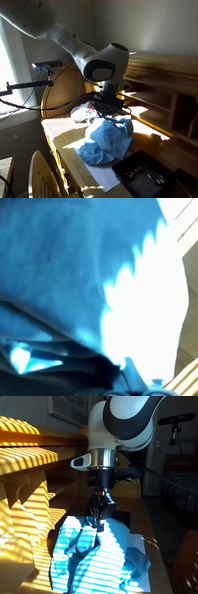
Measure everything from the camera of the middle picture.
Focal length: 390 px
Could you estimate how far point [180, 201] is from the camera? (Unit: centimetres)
approx. 31.8 centimetres
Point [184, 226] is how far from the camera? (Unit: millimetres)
approx. 329 millimetres
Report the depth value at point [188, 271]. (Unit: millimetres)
approx. 351 millimetres
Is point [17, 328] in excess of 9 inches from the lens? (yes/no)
no
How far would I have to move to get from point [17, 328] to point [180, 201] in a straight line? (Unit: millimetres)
approx. 213 millimetres
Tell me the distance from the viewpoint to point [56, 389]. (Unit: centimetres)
approx. 16.1 centimetres
